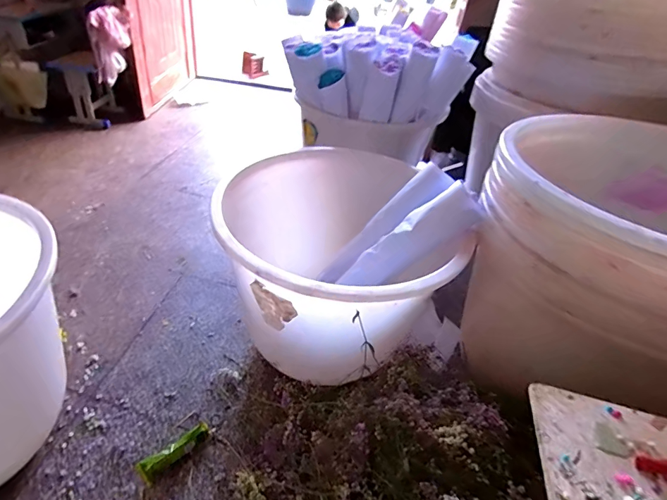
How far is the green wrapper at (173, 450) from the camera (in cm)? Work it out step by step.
Edges: (140, 476), (208, 425)
Actual size ≈ 22.9 cm
Apparent size = sqrt((208 - 140)^2 + (476 - 425)^2) = 85 px
Focal length ≈ 400 px
Depth = focal length * actual size / apparent size = 400 * 22.9 / 85 = 107.8 cm
